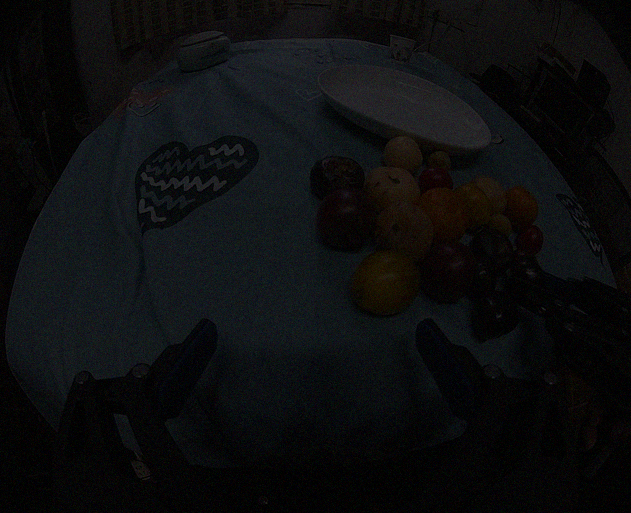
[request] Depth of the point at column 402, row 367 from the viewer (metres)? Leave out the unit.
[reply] 0.123
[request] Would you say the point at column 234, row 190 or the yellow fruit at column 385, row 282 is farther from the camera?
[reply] point at column 234, row 190
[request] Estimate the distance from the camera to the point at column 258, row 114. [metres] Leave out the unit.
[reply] 0.267
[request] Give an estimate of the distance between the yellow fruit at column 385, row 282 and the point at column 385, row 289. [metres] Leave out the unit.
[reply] 0.004
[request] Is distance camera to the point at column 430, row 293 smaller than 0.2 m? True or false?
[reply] True.
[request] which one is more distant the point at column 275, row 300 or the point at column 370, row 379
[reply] point at column 275, row 300
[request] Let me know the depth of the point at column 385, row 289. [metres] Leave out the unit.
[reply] 0.125
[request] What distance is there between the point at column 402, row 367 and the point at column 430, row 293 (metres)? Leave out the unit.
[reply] 0.052
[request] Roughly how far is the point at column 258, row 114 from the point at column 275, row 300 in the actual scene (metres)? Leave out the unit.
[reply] 0.242
